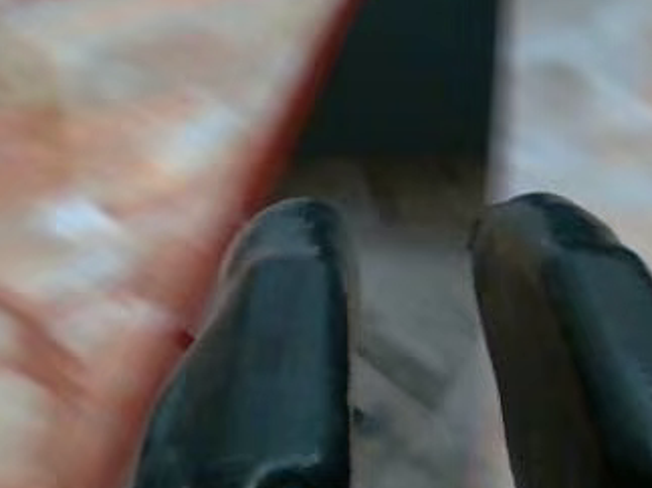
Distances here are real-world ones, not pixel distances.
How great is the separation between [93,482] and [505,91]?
9.12 inches

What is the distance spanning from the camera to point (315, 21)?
46.1 cm

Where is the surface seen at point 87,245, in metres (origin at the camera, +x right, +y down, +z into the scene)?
(-0.086, 0.000, 0.292)

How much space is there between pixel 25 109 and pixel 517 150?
246 millimetres

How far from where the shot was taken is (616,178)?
0.278 meters

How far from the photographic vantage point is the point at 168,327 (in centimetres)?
25.1

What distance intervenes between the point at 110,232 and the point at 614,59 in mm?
227

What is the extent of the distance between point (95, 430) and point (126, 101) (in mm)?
219

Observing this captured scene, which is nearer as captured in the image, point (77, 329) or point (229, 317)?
point (229, 317)

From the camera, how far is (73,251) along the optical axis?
0.290 meters

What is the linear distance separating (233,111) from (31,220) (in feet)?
0.350

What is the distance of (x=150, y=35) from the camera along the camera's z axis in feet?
1.561

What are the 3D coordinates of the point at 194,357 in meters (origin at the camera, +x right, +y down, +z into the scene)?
(-0.012, 0.010, 0.072)

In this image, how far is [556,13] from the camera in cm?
41.5

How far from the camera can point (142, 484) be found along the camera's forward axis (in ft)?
0.227

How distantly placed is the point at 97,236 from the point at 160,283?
1.74 inches

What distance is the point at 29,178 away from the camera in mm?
342

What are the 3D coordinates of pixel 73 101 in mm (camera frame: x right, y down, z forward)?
(-126, -71, 405)

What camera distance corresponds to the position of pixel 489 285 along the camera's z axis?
3.73 inches
